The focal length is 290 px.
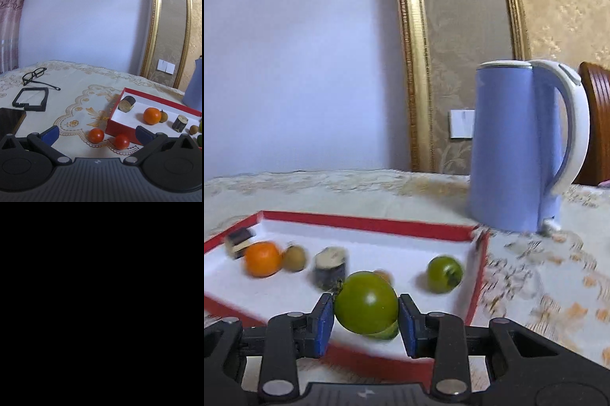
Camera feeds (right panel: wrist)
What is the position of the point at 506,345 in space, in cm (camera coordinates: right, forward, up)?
(2.8, 7.1, -3.8)

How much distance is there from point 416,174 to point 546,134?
0.38 metres

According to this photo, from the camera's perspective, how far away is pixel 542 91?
0.33 meters

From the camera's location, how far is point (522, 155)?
14.19 inches

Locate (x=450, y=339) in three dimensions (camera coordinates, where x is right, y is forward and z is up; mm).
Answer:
(13, 77, -38)

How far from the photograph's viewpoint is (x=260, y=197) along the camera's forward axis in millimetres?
573

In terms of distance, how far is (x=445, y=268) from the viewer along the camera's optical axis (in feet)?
0.84

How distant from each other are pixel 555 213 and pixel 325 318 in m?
0.37

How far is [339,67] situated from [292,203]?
0.63 meters

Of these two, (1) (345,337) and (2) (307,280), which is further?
(2) (307,280)

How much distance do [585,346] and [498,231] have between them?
222 mm

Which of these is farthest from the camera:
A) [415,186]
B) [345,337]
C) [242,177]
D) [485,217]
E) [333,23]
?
[333,23]

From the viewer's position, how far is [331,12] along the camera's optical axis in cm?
86.8

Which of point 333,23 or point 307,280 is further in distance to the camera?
point 333,23

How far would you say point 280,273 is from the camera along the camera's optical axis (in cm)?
29.9

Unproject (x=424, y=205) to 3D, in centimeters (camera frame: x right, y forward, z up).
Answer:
(2.9, 49.5, -0.4)

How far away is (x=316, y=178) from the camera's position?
2.233 ft

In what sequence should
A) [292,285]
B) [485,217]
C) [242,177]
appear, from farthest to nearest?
[242,177] > [485,217] > [292,285]

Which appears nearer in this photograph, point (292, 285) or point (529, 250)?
point (292, 285)

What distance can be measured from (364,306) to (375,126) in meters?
0.94

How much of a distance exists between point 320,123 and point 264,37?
1.379 feet

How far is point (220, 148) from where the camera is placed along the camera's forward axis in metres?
1.02

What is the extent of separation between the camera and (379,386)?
54 mm
